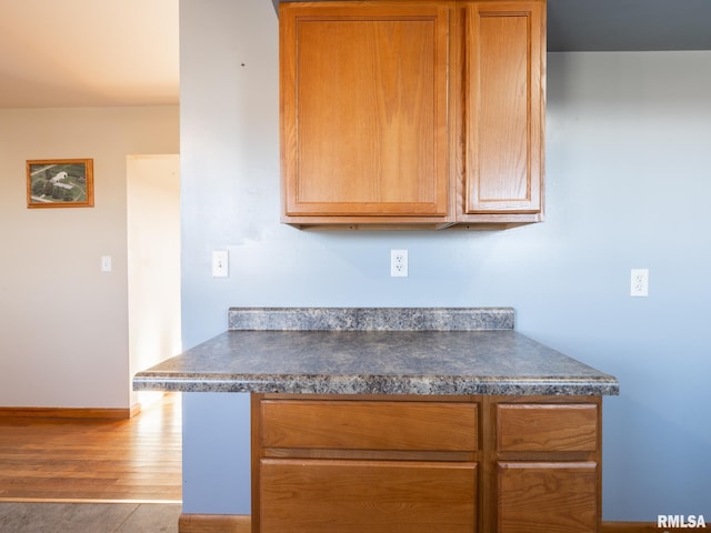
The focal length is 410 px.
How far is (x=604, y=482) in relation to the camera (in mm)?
1711

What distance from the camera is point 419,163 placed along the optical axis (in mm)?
1352

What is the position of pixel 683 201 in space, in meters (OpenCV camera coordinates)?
(1.38, -0.27, 1.70)

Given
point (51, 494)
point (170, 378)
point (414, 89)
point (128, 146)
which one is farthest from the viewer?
point (128, 146)

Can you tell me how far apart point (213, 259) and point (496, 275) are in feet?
3.96

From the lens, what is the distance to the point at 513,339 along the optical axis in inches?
59.0

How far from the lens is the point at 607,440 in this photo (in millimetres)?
1716

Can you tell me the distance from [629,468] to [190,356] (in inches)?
71.7

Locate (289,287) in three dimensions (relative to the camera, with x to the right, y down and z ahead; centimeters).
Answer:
(-28, 9, 174)

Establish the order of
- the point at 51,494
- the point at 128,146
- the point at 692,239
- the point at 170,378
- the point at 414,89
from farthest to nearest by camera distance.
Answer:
the point at 128,146, the point at 51,494, the point at 692,239, the point at 414,89, the point at 170,378

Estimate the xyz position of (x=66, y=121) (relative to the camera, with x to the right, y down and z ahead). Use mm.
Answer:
(-2206, -1105, 3094)

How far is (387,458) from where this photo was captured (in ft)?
3.47

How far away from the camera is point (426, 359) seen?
118 cm

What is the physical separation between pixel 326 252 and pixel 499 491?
1.07m

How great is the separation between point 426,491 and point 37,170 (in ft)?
11.8

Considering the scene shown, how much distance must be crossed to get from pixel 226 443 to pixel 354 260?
0.95 meters

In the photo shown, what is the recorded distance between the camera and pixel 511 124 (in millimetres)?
1335

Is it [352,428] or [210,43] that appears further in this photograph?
[210,43]

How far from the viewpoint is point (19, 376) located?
3166 millimetres

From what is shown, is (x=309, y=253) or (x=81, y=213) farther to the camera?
(x=81, y=213)

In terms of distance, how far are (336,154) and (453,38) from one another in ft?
1.79

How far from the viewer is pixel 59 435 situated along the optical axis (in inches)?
111
